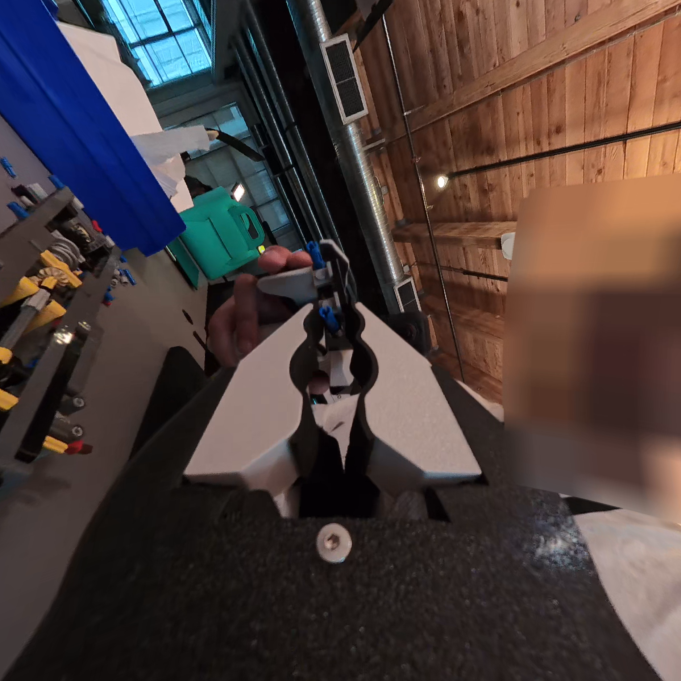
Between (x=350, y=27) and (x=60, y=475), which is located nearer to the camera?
(x=60, y=475)

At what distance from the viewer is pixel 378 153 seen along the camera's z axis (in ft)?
13.35

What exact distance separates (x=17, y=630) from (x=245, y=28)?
23.425ft

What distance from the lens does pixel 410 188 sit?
4.10 meters

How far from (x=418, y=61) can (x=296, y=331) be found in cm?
411.2

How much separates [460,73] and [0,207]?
11.926ft

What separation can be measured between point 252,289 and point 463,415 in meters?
0.19

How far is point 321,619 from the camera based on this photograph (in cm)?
4.2

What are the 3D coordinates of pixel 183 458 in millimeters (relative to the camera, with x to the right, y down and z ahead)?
(-36, 27, 67)

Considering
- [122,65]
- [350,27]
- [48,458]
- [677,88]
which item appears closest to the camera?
[48,458]

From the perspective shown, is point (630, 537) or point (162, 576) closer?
point (162, 576)

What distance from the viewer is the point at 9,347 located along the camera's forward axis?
12.5 centimetres

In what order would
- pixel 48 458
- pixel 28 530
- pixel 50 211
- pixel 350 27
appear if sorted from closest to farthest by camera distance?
1. pixel 28 530
2. pixel 48 458
3. pixel 50 211
4. pixel 350 27

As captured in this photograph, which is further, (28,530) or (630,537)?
(630,537)

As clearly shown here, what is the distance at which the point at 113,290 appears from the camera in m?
0.34

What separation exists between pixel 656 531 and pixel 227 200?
143.4 centimetres

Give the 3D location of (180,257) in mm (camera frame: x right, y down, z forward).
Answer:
(-495, -255, 894)

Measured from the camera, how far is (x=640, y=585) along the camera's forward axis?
23.1cm

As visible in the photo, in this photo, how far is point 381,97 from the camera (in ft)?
11.99

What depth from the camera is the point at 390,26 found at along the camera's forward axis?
306.2 centimetres

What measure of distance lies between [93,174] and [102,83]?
0.19 m

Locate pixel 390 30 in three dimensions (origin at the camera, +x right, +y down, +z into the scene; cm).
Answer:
(52.7, -327.2, 308.0)

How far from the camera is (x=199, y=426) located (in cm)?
7.5
